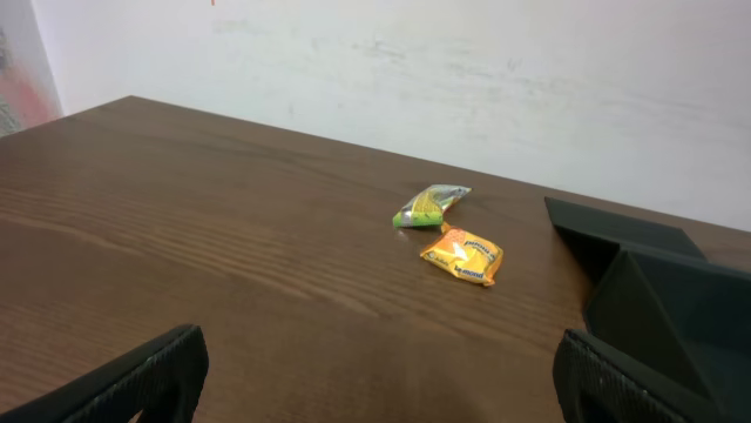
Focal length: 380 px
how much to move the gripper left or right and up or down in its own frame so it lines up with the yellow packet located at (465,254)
8.6 cm to the right, 13.2 cm down
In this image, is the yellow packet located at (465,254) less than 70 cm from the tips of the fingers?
yes
